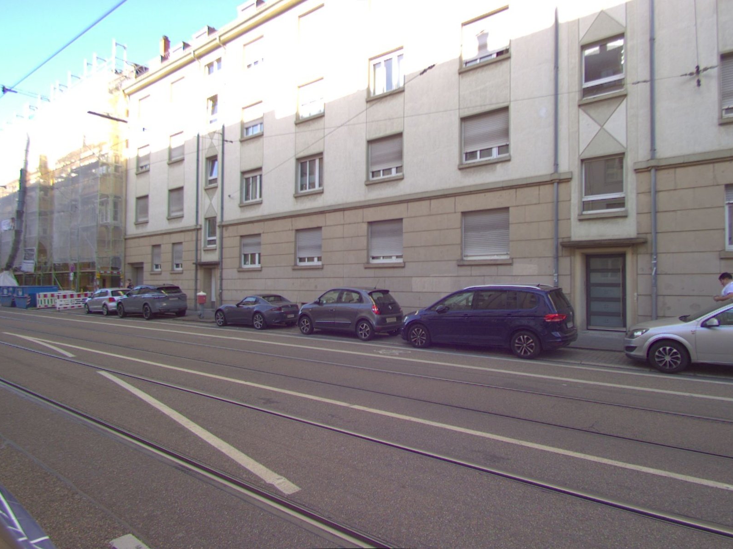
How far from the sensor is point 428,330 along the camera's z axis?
38.7ft

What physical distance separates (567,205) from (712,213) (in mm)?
3466

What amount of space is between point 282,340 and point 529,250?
315 inches

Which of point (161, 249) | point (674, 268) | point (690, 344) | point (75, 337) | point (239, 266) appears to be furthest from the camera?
point (161, 249)

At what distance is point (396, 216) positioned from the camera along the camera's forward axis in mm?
17300

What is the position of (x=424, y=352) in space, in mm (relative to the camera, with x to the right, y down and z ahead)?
(1424, 1859, 11231)

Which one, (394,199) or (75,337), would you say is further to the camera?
(394,199)

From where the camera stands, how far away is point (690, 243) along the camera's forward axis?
11.7 m

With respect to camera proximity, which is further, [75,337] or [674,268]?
[75,337]

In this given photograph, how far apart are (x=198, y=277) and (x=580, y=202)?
20.0 m

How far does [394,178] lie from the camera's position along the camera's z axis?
57.0ft

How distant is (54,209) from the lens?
34.4 m

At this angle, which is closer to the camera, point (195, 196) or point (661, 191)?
point (661, 191)

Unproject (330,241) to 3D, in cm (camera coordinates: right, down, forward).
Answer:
(-154, -135, 1943)

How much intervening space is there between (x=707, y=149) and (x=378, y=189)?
10341mm

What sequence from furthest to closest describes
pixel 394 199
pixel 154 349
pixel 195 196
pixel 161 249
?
1. pixel 161 249
2. pixel 195 196
3. pixel 394 199
4. pixel 154 349

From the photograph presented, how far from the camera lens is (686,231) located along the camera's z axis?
463 inches

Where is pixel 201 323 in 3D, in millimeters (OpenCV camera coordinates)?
(-6950, 2014, 19222)

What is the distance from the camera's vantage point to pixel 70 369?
26.3ft

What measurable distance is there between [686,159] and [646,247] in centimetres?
233

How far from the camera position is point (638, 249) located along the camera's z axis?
1241 centimetres

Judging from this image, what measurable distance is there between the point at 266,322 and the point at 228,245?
912 centimetres

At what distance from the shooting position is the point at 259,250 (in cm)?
2263
